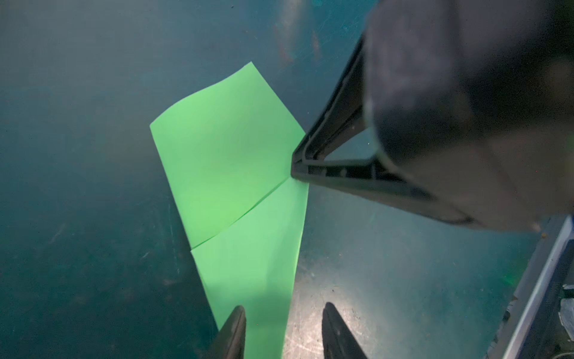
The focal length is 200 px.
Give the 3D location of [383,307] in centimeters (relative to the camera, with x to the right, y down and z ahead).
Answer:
(7.7, 8.7, 15.6)

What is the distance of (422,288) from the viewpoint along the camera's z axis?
0.556 ft

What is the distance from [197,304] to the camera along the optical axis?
0.423 ft

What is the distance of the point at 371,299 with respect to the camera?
0.513 feet

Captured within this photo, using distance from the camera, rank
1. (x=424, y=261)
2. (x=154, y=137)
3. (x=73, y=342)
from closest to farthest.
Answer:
(x=73, y=342) < (x=154, y=137) < (x=424, y=261)

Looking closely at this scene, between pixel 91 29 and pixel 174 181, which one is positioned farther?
pixel 91 29

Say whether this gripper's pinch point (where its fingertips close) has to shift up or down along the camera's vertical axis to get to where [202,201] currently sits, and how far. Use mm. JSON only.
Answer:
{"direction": "up", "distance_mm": 41}

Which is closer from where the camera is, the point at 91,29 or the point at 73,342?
the point at 73,342

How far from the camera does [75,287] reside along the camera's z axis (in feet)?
0.386

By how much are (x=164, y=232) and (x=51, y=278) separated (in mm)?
62

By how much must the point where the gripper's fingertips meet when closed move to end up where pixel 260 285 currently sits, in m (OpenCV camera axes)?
(-0.016, 0.012, 0.043)

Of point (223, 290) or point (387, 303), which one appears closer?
point (223, 290)

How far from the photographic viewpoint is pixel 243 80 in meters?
0.180

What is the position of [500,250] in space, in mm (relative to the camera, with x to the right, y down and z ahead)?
(219, 59, 203)

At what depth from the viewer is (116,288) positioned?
12.2cm

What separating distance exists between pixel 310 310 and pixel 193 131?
0.155 m

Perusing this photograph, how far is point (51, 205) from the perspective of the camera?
128 millimetres

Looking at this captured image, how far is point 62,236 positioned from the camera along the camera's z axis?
124mm

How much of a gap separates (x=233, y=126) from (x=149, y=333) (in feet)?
0.465

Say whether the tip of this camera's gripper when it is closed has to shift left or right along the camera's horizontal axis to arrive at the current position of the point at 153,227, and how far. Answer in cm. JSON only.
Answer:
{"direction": "left", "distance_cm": 8.9}

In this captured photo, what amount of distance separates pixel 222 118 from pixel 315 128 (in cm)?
9.7

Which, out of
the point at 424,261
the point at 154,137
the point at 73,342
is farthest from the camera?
the point at 424,261

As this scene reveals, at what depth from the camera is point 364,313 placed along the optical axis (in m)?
0.152

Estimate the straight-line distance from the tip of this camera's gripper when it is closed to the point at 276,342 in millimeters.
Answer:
57

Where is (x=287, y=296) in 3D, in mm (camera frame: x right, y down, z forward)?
(2, 71, 139)

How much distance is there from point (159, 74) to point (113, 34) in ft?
0.176

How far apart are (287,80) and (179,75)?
0.101 m
